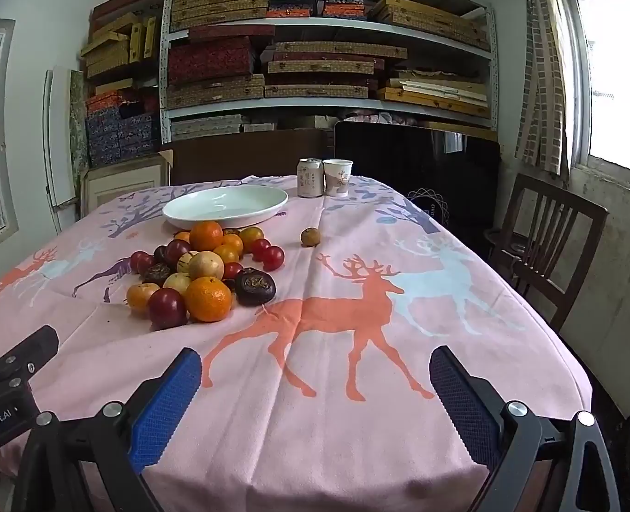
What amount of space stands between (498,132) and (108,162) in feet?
7.88

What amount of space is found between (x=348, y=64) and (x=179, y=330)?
1.43 meters

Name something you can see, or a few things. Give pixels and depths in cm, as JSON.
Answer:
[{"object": "wooden chair", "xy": [546, 241], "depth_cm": 64.5}, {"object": "paper cup", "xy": [338, 178], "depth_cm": 64.5}, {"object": "can", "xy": [311, 178], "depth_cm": 65.1}]

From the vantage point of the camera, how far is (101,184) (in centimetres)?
125.2

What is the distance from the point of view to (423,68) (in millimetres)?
1381

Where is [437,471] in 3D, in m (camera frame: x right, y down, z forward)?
(0.070, 0.122, 0.116)

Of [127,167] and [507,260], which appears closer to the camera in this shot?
[507,260]

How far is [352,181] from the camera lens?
2.600 feet

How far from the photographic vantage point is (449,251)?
0.38 metres

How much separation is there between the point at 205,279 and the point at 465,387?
0.781 feet

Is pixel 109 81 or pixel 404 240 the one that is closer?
pixel 404 240

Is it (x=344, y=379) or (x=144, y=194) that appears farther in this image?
(x=144, y=194)

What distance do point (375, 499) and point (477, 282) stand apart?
0.28 m

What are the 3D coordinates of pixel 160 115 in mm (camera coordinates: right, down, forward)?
(-828, -765, 1231)

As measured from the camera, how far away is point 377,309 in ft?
0.90

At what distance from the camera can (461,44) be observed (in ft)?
3.86

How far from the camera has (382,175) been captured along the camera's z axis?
1346 millimetres

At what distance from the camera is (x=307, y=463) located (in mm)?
127
